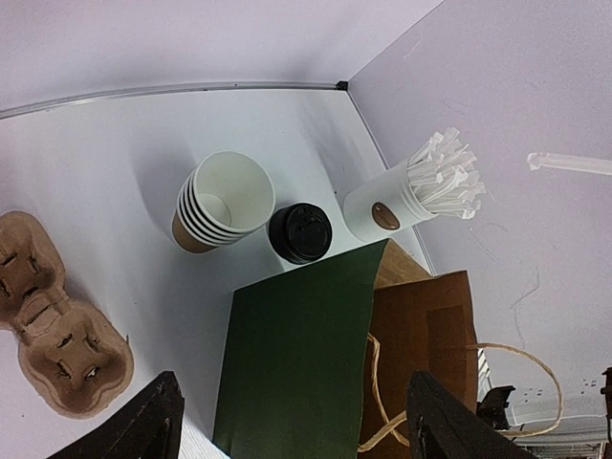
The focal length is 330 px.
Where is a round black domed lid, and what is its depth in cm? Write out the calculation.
Position in the image: (299, 232)
Edges: (270, 244), (330, 224)
Apparent size = sqrt((330 - 270)**2 + (244 - 224)**2) = 63 px
Real size ~ 9.7 cm
Distance = focal length * real size / apparent size = 330 * 9.7 / 63 = 50.8 cm
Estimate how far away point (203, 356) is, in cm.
37.1
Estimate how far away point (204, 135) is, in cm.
47.7
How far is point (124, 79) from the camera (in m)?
0.419
